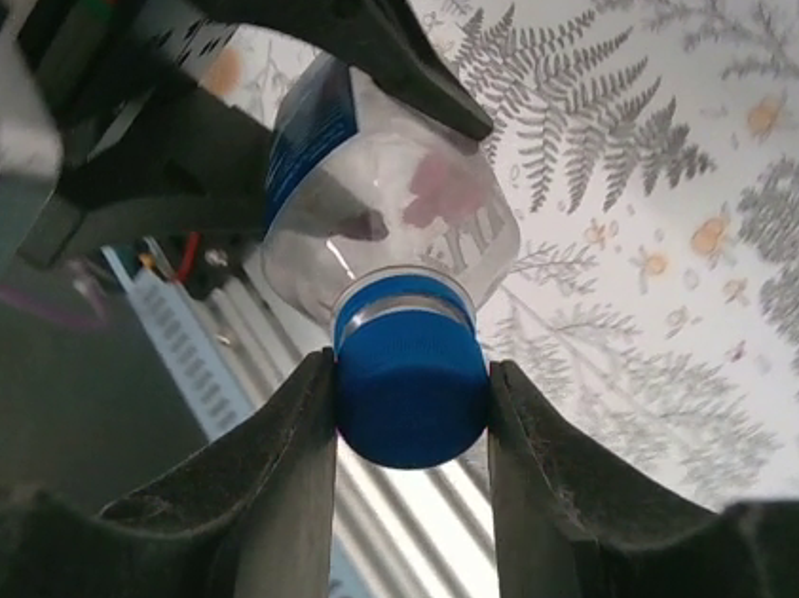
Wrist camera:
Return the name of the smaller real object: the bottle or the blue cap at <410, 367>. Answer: the blue cap
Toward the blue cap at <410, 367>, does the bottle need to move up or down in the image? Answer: down
